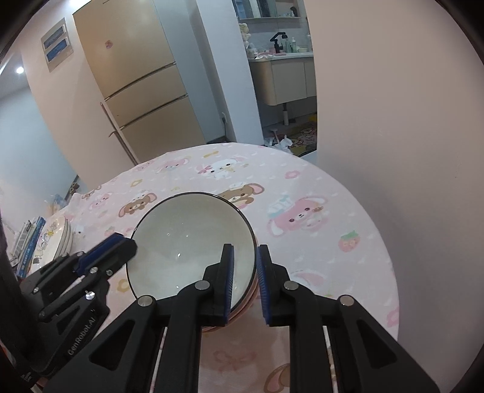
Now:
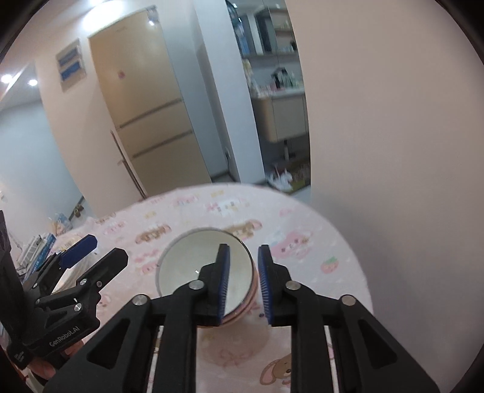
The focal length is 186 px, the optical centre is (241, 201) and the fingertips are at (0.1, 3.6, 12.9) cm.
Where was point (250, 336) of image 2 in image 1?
[251, 335]
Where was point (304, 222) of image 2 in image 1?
[316, 187]
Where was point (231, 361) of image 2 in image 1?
[229, 365]
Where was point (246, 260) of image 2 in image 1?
[246, 236]
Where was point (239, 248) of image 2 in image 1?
[235, 220]
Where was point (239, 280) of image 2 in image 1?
[239, 263]
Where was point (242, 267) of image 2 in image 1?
[240, 249]
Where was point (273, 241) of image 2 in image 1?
[278, 209]
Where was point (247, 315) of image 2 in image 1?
[250, 308]
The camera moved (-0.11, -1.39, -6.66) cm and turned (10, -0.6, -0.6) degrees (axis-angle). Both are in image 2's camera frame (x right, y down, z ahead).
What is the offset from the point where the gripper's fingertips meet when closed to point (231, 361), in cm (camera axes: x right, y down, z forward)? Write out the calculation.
In image 1: (229, 365)
Lens distortion: noticeable, but triangulation still works here
Without the rotation = (229, 365) rotated by (-10, 0.6, 0.6) degrees = (226, 434)
Shift in y = 434 - 361 = 73 px
Pixels from centre = 434 - 201 = 233 px
Depth = (focal length × move down - pixels from centre × move ahead) / shift = (186 × (-1.39) - 233 × (-6.66)) / 73 = (-258.54 - (-1551.78)) / 73 = 1293.24 / 73 = 17.7 cm
Right of the camera ≈ -1.2 cm
Down from the camera ≈ 20.9 cm
Offset = (right, down, depth) - fingertips = (-1.2, 20.9, 17.7) - (0.1, 3.6, 12.9) = (-1.3, 17.3, 4.8) cm
Would the fingertips close on that exact spot? no
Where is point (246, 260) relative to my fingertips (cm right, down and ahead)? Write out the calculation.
In image 1: (246, 236)
Lens distortion: too large to triangulate
Depth ≈ 20.2 cm
Right of the camera ≈ 0.7 cm
Down from the camera ≈ 6.6 cm
Offset = (right, down, depth) - fingertips = (0.7, 6.6, 20.2) - (0.1, 3.6, 12.9) = (0.6, 3.0, 7.3) cm
Would the fingertips close on that exact spot? no
